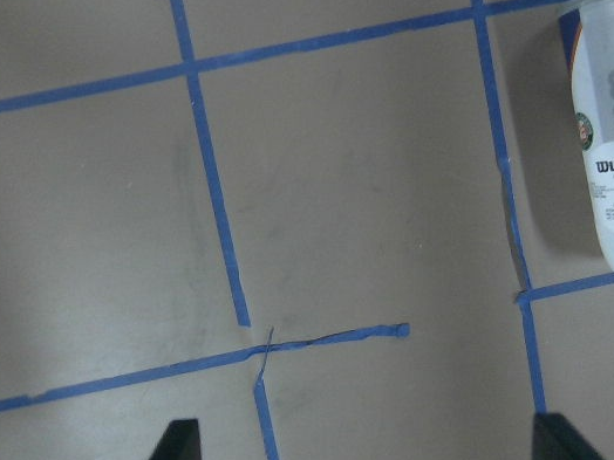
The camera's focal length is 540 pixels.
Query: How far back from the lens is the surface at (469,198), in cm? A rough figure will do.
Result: 45 cm
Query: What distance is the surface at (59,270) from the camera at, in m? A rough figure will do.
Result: 0.45 m
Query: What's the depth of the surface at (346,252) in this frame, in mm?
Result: 451 mm
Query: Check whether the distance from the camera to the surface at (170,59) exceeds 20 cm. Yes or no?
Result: yes
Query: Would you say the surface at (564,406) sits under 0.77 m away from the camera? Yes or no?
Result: yes
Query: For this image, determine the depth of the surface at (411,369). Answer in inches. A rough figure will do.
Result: 18 in
